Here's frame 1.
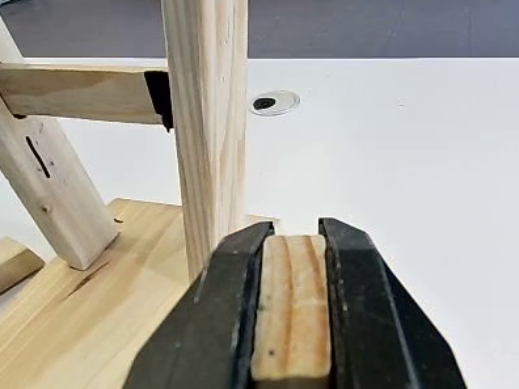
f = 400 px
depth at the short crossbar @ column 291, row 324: 6.8 centimetres
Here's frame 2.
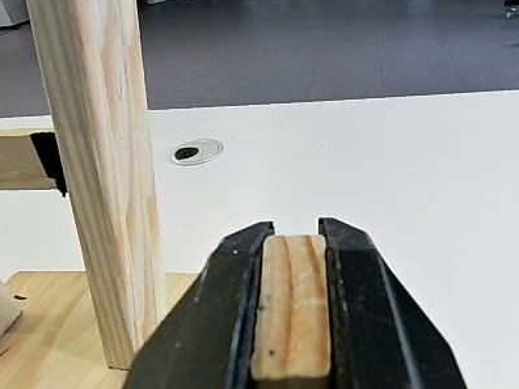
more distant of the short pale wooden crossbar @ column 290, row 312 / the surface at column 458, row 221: the surface at column 458, row 221
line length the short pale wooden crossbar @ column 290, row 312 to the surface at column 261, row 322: 0.5 centimetres
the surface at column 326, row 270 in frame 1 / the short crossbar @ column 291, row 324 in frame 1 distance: 1.5 centimetres
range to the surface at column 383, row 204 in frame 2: 33.4 centimetres
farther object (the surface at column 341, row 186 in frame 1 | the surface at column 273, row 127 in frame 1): the surface at column 273, row 127 in frame 1
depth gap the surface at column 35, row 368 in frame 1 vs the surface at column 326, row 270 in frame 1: 14.3 centimetres
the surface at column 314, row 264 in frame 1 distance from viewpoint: 8.1 centimetres
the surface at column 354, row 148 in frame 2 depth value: 42.0 centimetres
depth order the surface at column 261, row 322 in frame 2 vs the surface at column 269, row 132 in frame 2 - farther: the surface at column 269, row 132 in frame 2
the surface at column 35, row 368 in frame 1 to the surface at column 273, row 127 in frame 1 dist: 29.8 centimetres
